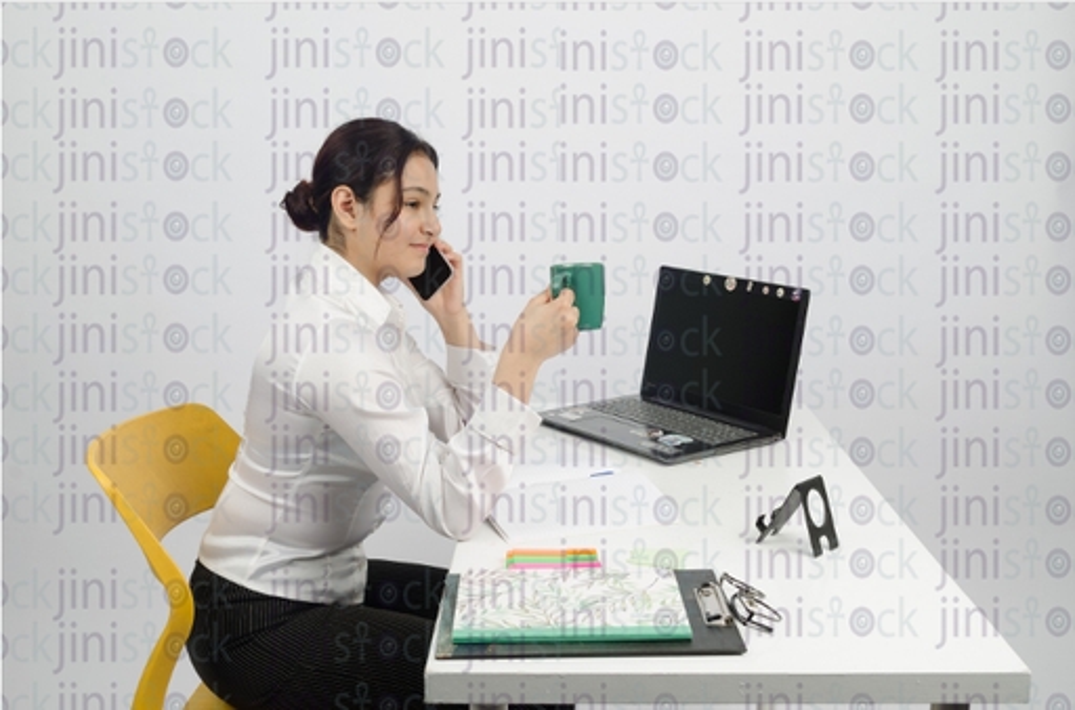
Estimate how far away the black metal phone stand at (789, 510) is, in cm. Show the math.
Endpoints: (755, 521), (833, 520)
True size ≈ 10.0 cm
Size in pixels = sqrt((833 - 755)^2 + (521 - 520)^2) = 78 px
Focal length ≈ 1090 px
Distance from the camera = focal length * true size / size in pixels = 1090 * 10.0 / 78 = 139.7 cm
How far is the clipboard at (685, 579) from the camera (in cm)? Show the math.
Endpoints: (434, 638), (739, 630)
True size ≈ 31.1 cm
Size in pixels = sqrt((739 - 434)^2 + (638 - 630)^2) = 305 px
Distance from the camera = focal length * true size / size in pixels = 1090 * 31.1 / 305 = 111.1 cm
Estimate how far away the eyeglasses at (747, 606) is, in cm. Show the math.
Endpoints: (719, 578), (780, 621)
True size ≈ 8.2 cm
Size in pixels = sqrt((780 - 719)^2 + (621 - 578)^2) = 75 px
Distance from the camera = focal length * true size / size in pixels = 1090 * 8.2 / 75 = 119.2 cm
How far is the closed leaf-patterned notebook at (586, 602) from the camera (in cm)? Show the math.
Endpoints: (454, 609), (685, 609)
True size ≈ 25.1 cm
Size in pixels = 685 - 454 = 231 px
Distance from the camera = focal length * true size / size in pixels = 1090 * 25.1 / 231 = 118.4 cm
